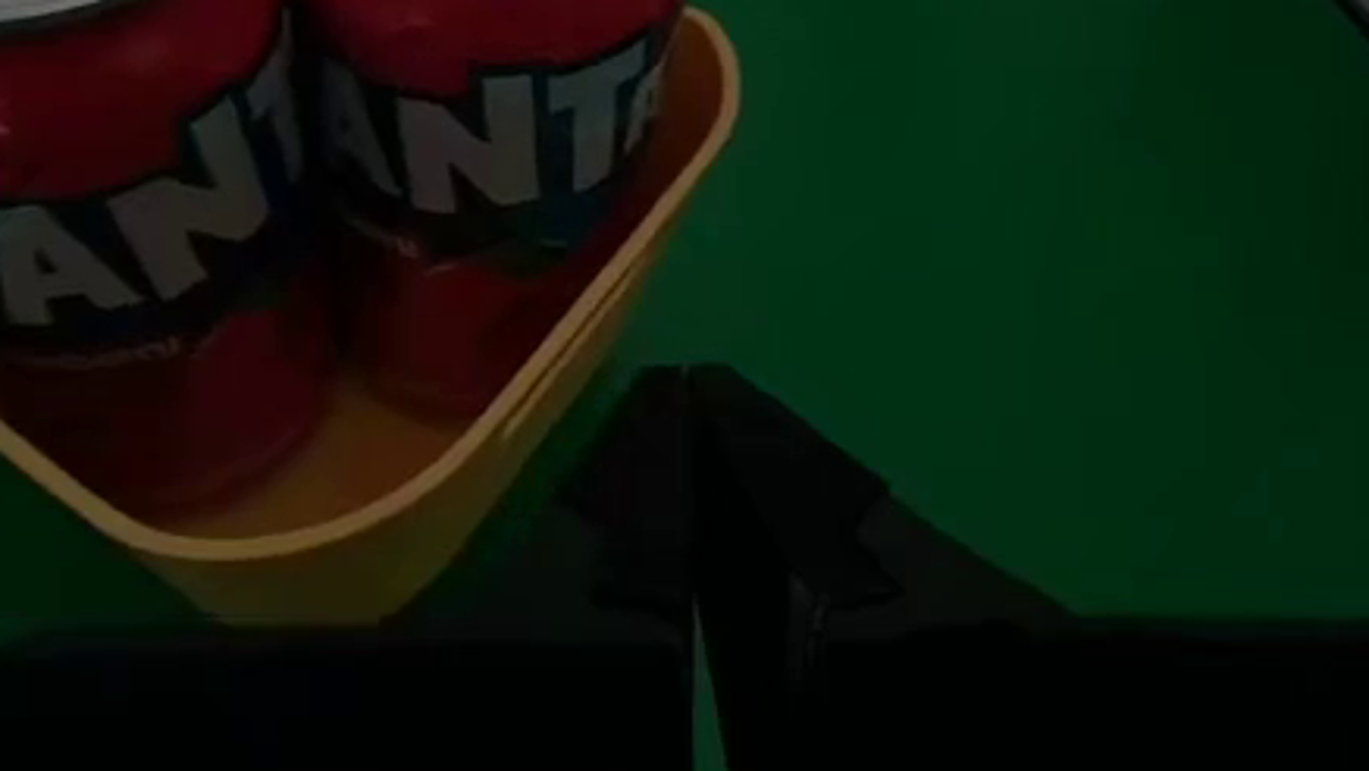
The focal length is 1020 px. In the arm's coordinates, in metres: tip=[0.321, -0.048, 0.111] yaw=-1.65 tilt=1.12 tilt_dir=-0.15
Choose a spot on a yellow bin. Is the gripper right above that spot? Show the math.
Yellow bin: at (339, 537)
Spot straight below the gripper: (567, 752)
Error right in the picture ≈ -0.038 m
Error up in the picture ≈ 0.001 m
Picture right, in the arm's axes = (cos(yaw), sin(yaw)) = (cos(-1.65), sin(-1.65)) = (-0.079, -0.997)
Picture up, in the arm's axes = (-sin(yaw), cos(yaw)) = (0.997, -0.079)
Move = error right × picture right + error up × picture up = -0.038 × (-0.079, -0.997) + 0.001 × (0.997, -0.079) = (0.004, 0.038) m
New position = tip + move = (0.321, -0.048) + (0.004, 0.038) = (0.325, -0.010) m
Length of the move = √(0.004² + 0.038²) = 0.038 m
Lined up (within 0.02 m)? 0.038 ≥ 0.02, so no
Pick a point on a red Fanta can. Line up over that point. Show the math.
Red Fanta can: at (32, 20)
Spot straight below the gripper: (567, 752)
Error right in the picture ≈ -0.077 m
Error up in the picture ≈ 0.039 m
Picture right, in the arm's axes = (cos(yaw), sin(yaw)) = (cos(-1.65), sin(-1.65)) = (-0.079, -0.997)
Picture up, in the arm's axes = (-sin(yaw), cos(yaw)) = (0.997, -0.079)
Move = error right × picture right + error up × picture up = -0.077 × (-0.079, -0.997) + 0.039 × (0.997, -0.079) = (0.045, 0.074) m
New position = tip + move = (0.321, -0.048) + (0.045, 0.074) = (0.366, 0.026) m
Length of the move = √(0.045² + 0.074²) = 0.087 m
Lined up to begin with (within 0.02 m)? 0.087 ≥ 0.02, so no
